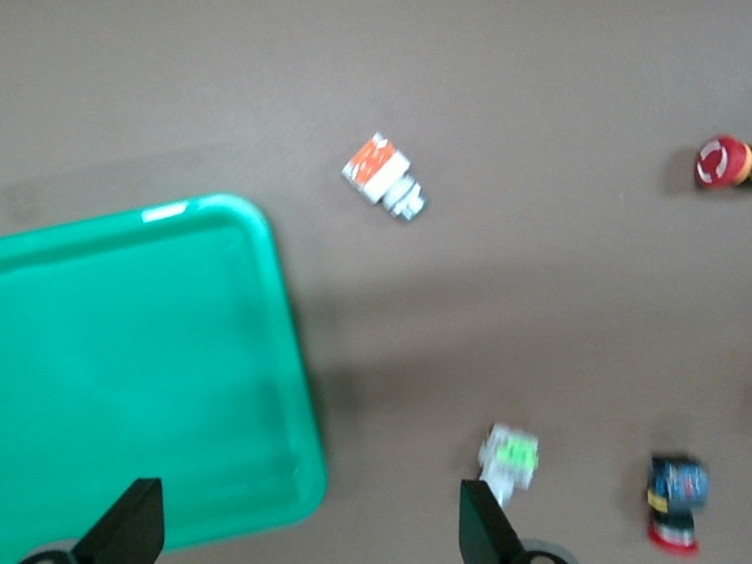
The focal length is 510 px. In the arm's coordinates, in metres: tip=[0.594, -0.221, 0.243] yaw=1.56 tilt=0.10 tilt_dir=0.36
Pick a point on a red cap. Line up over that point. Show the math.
Red cap: at (724, 160)
Spot straight below the gripper: (320, 321)
Error right in the image ≈ 0.306 m
Error up in the image ≈ 0.120 m
Image right, in the arm's axes = (cos(yaw), sin(yaw)) = (cos(1.56), sin(1.56)) = (0.011, 1.000)
Image up, in the arm's axes = (-sin(yaw), cos(yaw)) = (-1.000, 0.011)
Move = error right * image right + error up * image up = 0.306 * (0.011, 1.000) + 0.120 * (-1.000, 0.011) = (-0.117, 0.307) m
Target = tip + move = (0.594, -0.221) + (-0.117, 0.307) = (0.477, 0.086) m
Length of the move = sqrt((-0.117)^2 + 0.307^2) = 0.329 m
Lined up already (within 0.02 m)? 0.329 >= 0.02, so no
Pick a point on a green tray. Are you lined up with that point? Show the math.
Green tray: at (113, 349)
Spot straight below the gripper: (320, 321)
Error right in the image ≈ -0.166 m
Error up in the image ≈ -0.019 m
Image right, in the arm's axes = (cos(yaw), sin(yaw)) = (cos(1.56), sin(1.56)) = (0.011, 1.000)
Image up, in the arm's axes = (-sin(yaw), cos(yaw)) = (-1.000, 0.011)
Move = error right * image right + error up * image up = -0.166 * (0.011, 1.000) + (-0.019) * (-1.000, 0.011) = (0.017, -0.166) m
Target = tip + move = (0.594, -0.221) + (0.017, -0.166) = (0.611, -0.387) m
Length of the move = sqrt(0.017^2 + (-0.166)^2) = 0.167 m
Lined up (within 0.02 m)? 0.167 >= 0.02, so no
